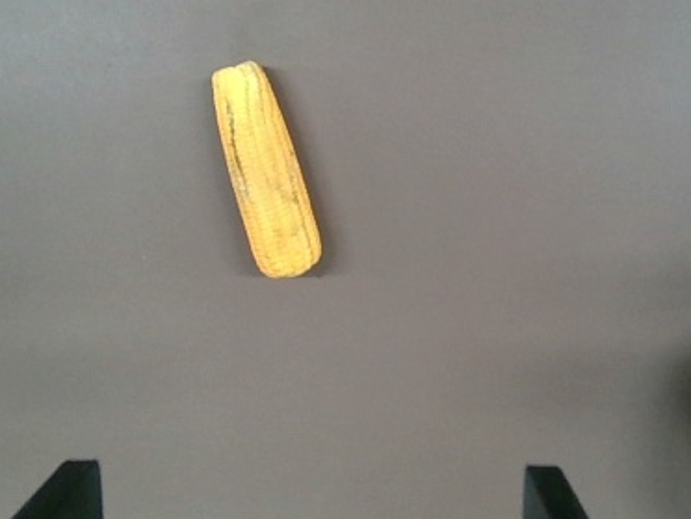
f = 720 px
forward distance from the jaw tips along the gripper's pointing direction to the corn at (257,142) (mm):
348
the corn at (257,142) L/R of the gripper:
left
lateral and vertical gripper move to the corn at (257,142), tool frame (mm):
left 62, up 74
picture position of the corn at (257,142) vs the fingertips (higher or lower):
higher
